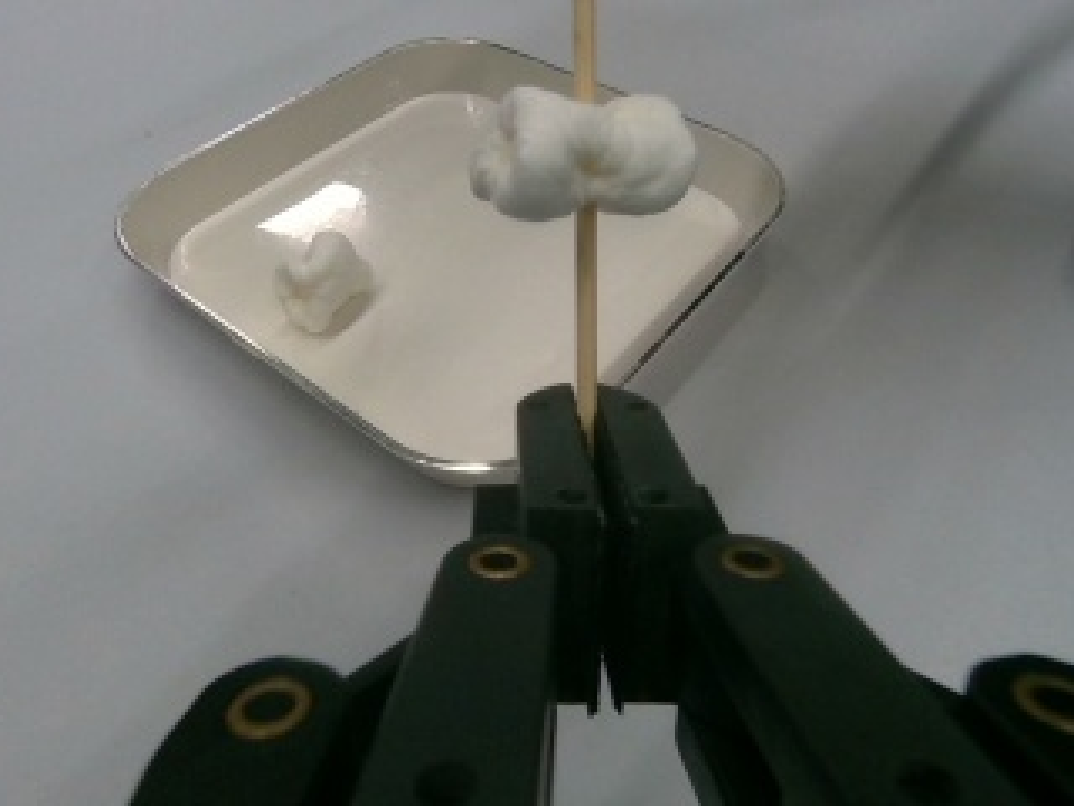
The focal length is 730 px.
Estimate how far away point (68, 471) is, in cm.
17.0
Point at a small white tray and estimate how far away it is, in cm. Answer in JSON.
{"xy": [347, 159], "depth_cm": 24.5}
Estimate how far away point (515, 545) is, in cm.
7.4
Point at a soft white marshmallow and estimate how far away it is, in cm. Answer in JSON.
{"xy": [323, 277], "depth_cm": 18.4}
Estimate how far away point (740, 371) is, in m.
0.190
